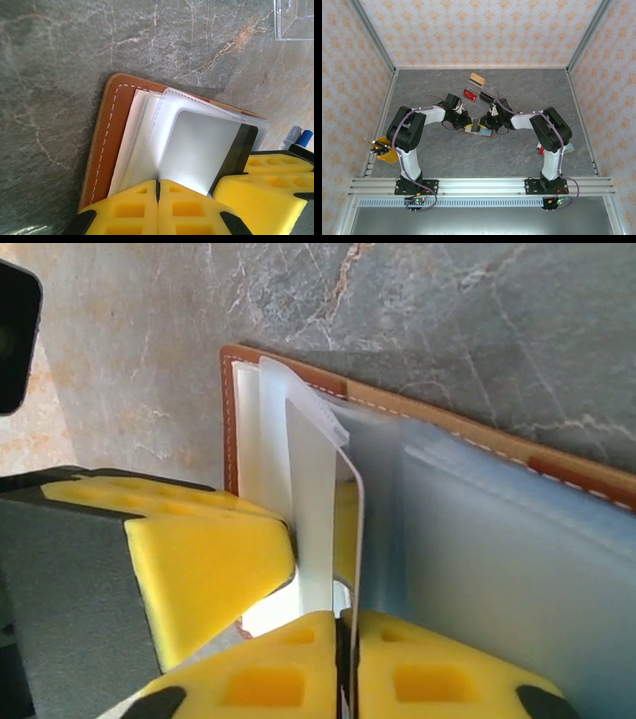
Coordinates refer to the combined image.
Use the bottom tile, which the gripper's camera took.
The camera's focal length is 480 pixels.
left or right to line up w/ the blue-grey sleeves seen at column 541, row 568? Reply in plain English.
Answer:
With respect to the fingers, the blue-grey sleeves seen at column 541, row 568 is located on the right.
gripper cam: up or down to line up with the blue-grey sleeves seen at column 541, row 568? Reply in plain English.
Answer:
As shown by the wrist cam, the gripper reaches the blue-grey sleeves seen at column 541, row 568 in aim by moving up.
